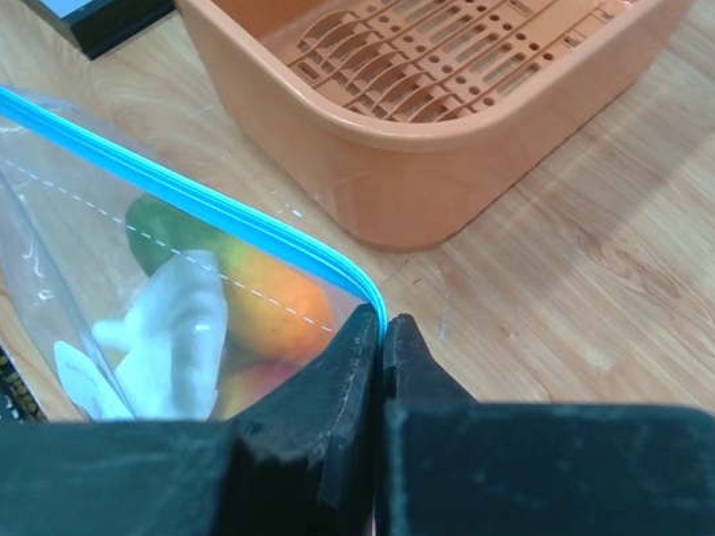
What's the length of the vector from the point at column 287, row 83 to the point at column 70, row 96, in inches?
12.2 inches.
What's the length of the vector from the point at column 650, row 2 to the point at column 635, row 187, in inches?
7.0 inches.
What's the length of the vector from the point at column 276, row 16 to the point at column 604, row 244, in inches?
12.9 inches.
